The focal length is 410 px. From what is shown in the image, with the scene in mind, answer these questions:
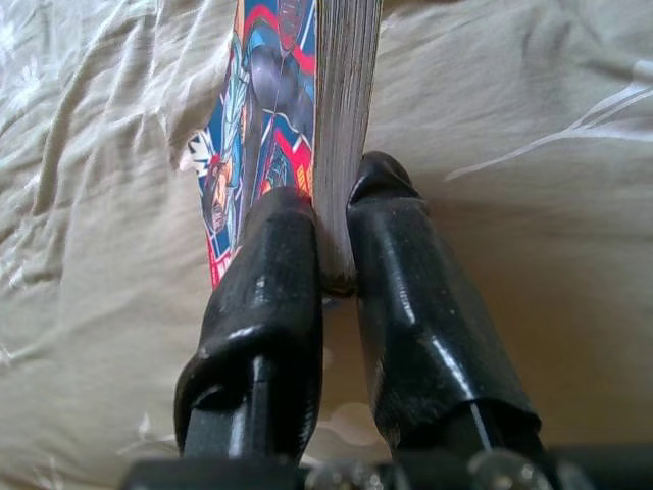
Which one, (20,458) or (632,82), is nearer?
(632,82)

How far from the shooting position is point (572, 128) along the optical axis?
17.6 cm

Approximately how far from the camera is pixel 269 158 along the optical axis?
151 millimetres

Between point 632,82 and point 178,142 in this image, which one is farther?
point 178,142

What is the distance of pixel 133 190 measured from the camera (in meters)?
0.34

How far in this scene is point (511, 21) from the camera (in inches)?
7.75

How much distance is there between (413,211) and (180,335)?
256 millimetres

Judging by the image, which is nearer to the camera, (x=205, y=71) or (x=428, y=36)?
(x=428, y=36)

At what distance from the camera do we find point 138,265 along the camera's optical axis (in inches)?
12.65

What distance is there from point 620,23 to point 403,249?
0.605ft

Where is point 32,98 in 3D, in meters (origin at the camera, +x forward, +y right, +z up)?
(0.441, -0.313, 0.156)

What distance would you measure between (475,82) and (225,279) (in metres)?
0.19

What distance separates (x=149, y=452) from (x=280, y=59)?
0.29 m

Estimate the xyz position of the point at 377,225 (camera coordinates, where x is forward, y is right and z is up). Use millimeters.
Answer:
(71, 10, 3)

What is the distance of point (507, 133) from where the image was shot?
190 mm

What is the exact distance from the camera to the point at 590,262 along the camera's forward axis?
0.548 ft

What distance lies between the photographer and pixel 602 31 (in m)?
0.18
